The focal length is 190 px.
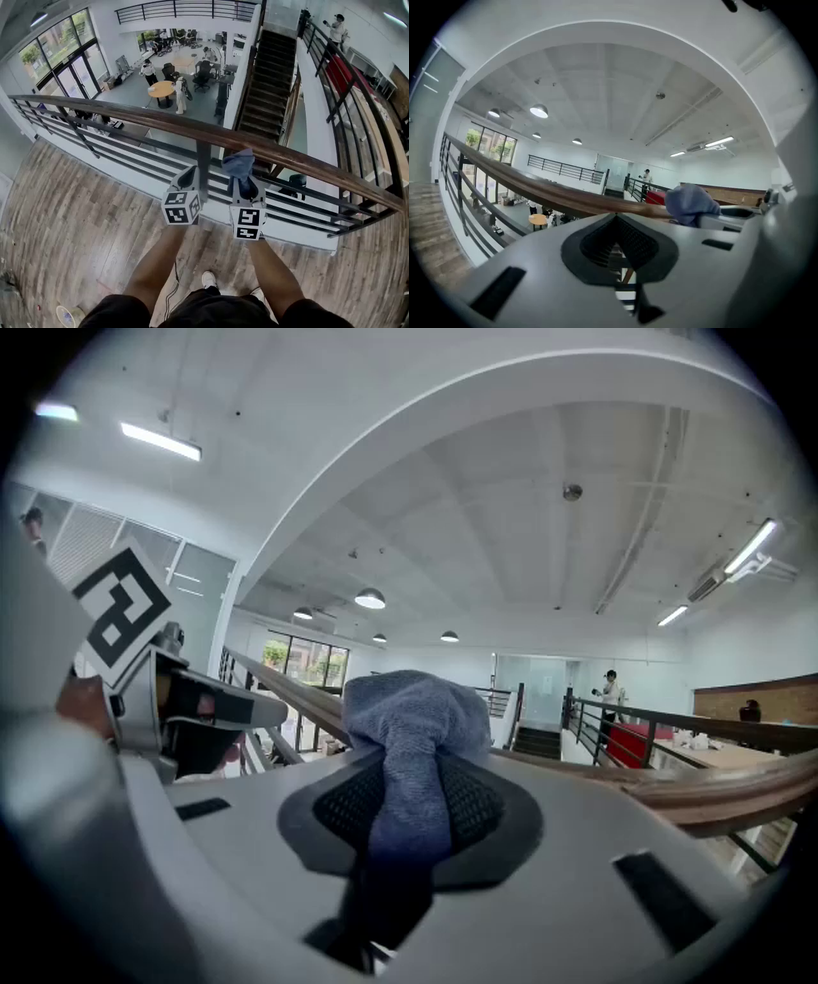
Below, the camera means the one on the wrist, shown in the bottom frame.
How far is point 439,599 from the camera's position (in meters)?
5.909

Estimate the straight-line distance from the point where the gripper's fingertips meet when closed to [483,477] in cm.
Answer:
315.7

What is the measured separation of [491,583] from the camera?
15.391 feet

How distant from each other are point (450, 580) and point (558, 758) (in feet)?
17.771

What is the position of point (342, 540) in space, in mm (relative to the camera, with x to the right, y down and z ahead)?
(-1382, -2299, 3610)

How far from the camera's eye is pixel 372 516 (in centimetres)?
296.0

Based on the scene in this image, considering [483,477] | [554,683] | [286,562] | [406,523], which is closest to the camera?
[483,477]

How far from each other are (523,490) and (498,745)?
420.3cm

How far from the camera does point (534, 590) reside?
444.6cm

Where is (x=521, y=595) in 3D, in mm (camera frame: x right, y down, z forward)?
(3162, -1576, 4860)

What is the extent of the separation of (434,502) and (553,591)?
382.2 cm

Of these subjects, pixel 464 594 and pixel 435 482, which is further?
pixel 464 594

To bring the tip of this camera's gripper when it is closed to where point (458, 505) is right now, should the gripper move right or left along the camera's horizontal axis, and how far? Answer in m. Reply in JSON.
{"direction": "right", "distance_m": 0.784}

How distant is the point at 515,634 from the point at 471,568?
9.434 ft

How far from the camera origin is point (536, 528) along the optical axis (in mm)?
2557

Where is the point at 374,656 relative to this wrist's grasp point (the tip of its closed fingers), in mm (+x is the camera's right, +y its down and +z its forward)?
(-1685, 135, 9000)

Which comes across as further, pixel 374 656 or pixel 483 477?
pixel 374 656

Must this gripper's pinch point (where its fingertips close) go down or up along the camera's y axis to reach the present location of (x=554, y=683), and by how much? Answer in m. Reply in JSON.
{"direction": "down", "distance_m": 1.147}

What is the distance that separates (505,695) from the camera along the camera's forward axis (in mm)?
5986

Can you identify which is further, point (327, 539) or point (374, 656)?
point (374, 656)

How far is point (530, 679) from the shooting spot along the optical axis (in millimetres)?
6728

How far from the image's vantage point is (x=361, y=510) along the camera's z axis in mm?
2841

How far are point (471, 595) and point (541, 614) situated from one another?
7.665ft

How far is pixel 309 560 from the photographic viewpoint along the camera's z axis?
4302 millimetres

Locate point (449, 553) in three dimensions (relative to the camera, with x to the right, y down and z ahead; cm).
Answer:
(84.3, -207.7, 377.8)

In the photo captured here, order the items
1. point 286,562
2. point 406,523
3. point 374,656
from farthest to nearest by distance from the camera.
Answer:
point 374,656 → point 286,562 → point 406,523

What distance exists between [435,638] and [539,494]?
567.0cm
